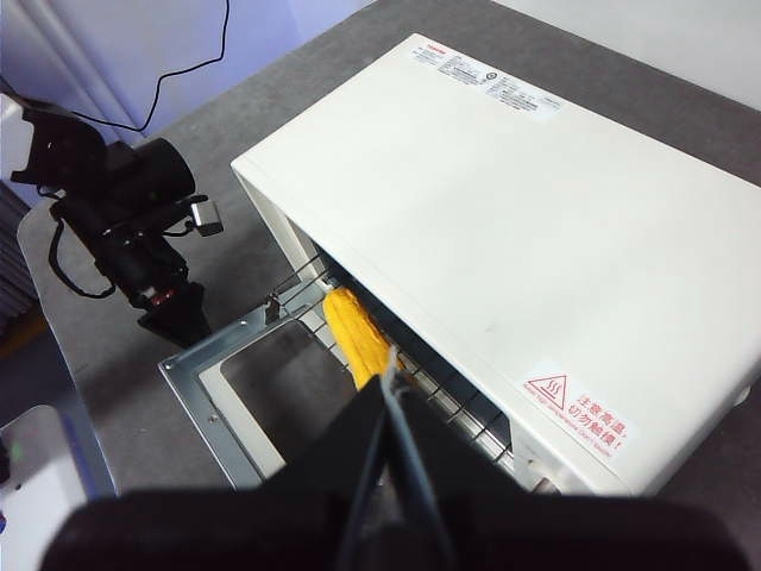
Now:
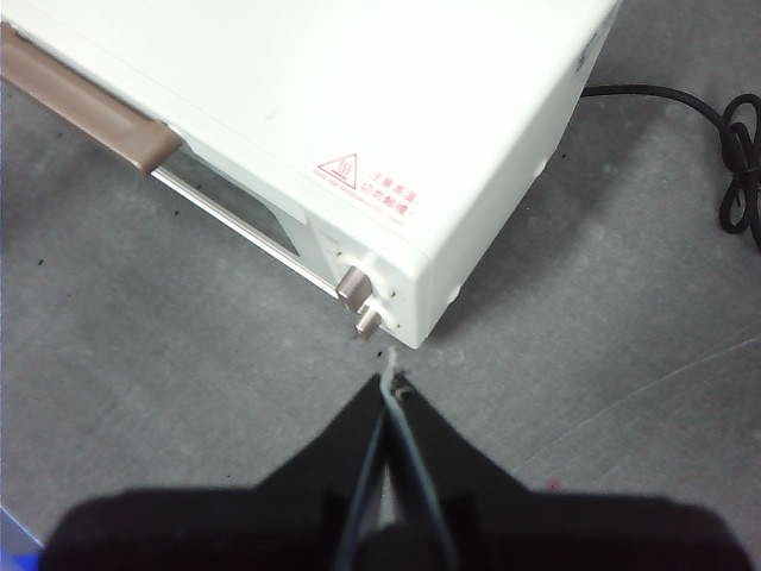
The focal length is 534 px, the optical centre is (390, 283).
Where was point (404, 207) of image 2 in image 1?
[612, 437]
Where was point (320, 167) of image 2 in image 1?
[530, 382]
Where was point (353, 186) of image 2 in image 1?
[561, 406]
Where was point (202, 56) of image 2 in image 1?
[440, 270]
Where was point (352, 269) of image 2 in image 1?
[545, 480]
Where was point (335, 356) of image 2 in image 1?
hidden
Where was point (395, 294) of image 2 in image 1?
hidden
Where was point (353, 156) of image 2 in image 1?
[563, 377]
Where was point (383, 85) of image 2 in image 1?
[597, 316]
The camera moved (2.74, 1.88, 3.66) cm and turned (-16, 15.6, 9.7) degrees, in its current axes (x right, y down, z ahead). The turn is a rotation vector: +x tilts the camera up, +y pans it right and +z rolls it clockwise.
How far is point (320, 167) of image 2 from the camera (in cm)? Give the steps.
In image 1: (530, 382)
Lens distortion: small
Without the rotation = (530, 382) rotated by (16, -15.6, -9.7) degrees = (382, 219)
Parallax in x = 382 − 320 = 62 px
Pixels from centre = 382 − 390 = -8 px
Depth = (focal length × move right − pixels from centre × move ahead) / parallax = (534 × 2.74 − (-8) × 3.66) / 62 = (1463.16 − (-29.28)) / 62 = 1492.44 / 62 = 24.1 cm
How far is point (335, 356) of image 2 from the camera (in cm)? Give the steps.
In image 1: hidden, so can't triangulate
Depth by eye ≈ 42.3 cm
